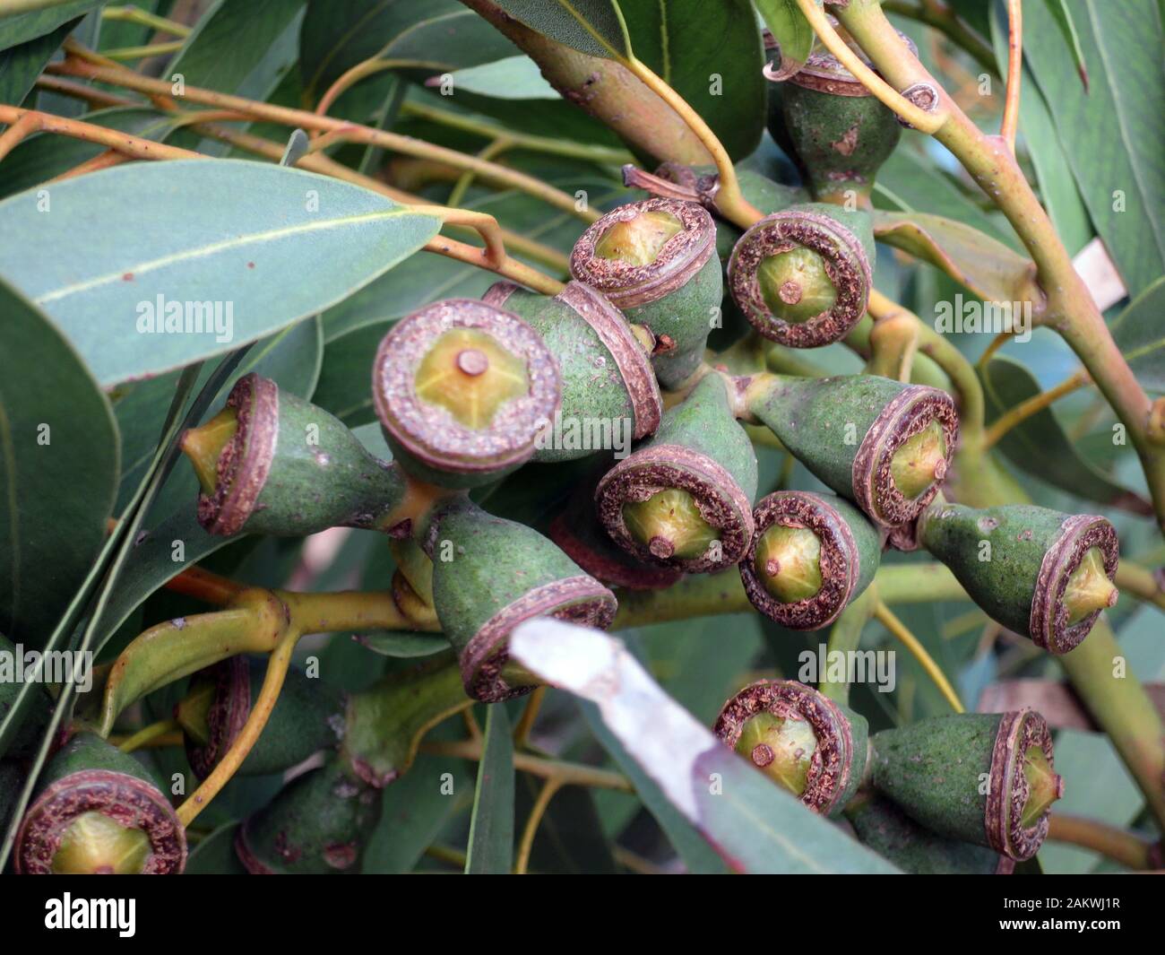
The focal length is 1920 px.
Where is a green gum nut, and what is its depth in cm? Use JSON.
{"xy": [287, 469], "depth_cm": 17.9}
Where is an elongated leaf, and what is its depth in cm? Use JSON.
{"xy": [688, 759], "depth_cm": 15.8}
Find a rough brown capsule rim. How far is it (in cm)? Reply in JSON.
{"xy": [437, 420], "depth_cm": 17.3}
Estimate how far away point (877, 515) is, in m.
0.197
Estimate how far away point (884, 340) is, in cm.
21.5
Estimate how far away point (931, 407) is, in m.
0.195
